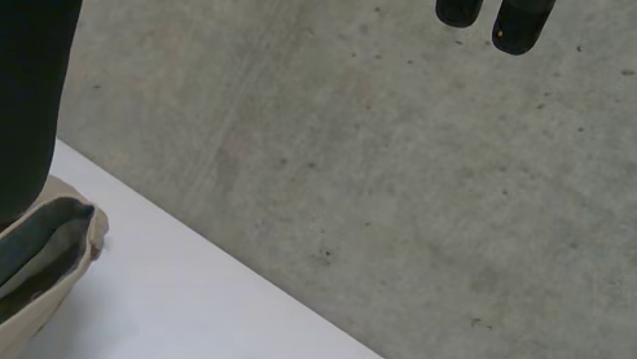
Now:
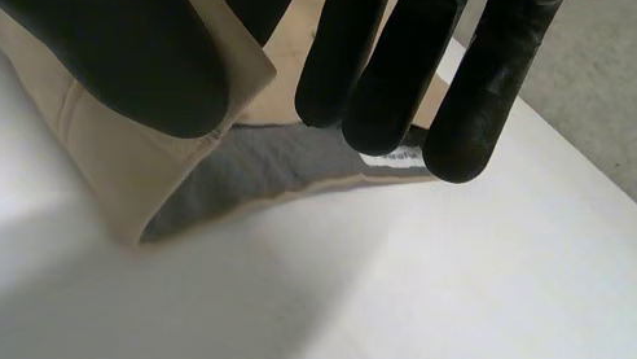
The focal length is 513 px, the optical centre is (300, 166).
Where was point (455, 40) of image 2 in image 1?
[259, 276]
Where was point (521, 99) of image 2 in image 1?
[329, 322]
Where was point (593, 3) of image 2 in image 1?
[366, 230]
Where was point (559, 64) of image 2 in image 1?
[354, 285]
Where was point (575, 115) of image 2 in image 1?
[380, 330]
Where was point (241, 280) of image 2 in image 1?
out of view
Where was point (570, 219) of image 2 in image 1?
out of view
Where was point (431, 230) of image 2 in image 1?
out of view
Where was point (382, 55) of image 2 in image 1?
out of view
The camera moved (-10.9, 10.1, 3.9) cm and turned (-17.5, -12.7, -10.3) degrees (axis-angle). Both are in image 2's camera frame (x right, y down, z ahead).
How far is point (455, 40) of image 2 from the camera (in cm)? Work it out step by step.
In image 1: (259, 276)
Lens distortion: small
Corrected for the turn = (259, 276) rotated by (17.5, 12.7, 10.3) degrees = (369, 119)
Disparity in x = 369 − 455 = -86 px
Pixels from centre = 369 − 300 = 69 px
Depth = (focal length × move right − pixels from centre × move ahead) ÷ disparity = (513 × (-10.9) − 69 × 3.9) ÷ (-86) = (-5591.7 − 269.1) ÷ (-86) = -5860.8 ÷ (-86) = 68.1 cm
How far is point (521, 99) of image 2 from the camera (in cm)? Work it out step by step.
In image 1: (329, 322)
Lens distortion: small
Corrected for the turn = (329, 322) rotated by (17.5, 12.7, 10.3) degrees = (428, 176)
Disparity in x = 428 − 521 = -93 px
Pixels from centre = 428 − 300 = 128 px
Depth = (focal length × move right − pixels from centre × move ahead) ÷ disparity = (513 × (-10.9) − 128 × 3.9) ÷ (-93) = (-5591.7 − 499.2) ÷ (-93) = -6090.9 ÷ (-93) = 65.5 cm
